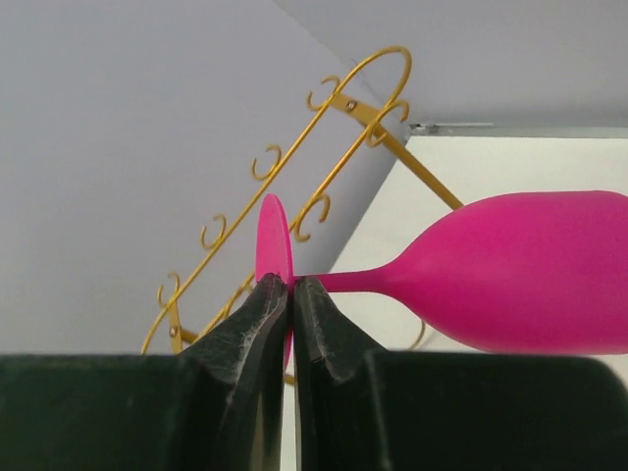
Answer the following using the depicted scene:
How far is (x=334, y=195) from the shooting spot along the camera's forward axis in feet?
2.820

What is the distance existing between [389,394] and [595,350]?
178mm

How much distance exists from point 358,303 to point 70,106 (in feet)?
1.768

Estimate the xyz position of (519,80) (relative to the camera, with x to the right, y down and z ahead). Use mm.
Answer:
(276, -208, 574)

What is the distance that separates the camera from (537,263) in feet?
0.558

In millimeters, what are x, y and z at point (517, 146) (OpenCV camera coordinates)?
(296, -129, 624)

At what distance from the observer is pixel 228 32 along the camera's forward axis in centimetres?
69.3

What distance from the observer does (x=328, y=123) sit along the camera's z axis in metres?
0.818

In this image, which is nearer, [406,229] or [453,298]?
[453,298]

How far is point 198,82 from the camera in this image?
688 mm

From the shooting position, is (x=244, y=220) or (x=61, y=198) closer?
(x=61, y=198)

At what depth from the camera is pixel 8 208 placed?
59.7 centimetres

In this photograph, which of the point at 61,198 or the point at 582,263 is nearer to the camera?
the point at 582,263

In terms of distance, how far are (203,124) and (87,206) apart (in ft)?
0.748

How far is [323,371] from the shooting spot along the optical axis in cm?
6.8

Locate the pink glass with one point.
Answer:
(552,270)

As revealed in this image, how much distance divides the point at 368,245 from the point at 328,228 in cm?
12.8

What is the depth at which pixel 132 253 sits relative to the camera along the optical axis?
2.281 ft
